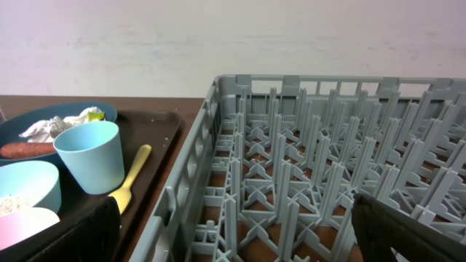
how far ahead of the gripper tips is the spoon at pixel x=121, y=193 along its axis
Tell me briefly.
It's 182 millimetres.
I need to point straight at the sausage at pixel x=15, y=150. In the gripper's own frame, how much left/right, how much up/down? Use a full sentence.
The gripper should go 342 millimetres to the left and 112 millimetres down.
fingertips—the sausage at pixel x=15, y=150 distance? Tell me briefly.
That's about 438 millimetres.
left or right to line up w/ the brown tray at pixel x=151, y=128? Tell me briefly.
Left, judging by the image.
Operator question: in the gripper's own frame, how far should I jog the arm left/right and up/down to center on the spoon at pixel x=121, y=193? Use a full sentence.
Move the gripper 149 millimetres to the left and 141 millimetres down.
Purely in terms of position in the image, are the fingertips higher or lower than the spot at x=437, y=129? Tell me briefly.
In the image, the fingertips appear lower than the spot at x=437, y=129.
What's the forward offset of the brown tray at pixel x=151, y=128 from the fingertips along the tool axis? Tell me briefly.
372 millimetres ahead.
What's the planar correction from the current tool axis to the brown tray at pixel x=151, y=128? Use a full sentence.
The gripper should go 167 millimetres to the left and 129 millimetres down.
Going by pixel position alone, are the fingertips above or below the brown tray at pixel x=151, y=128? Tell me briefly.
In the frame, the fingertips are below the brown tray at pixel x=151, y=128.
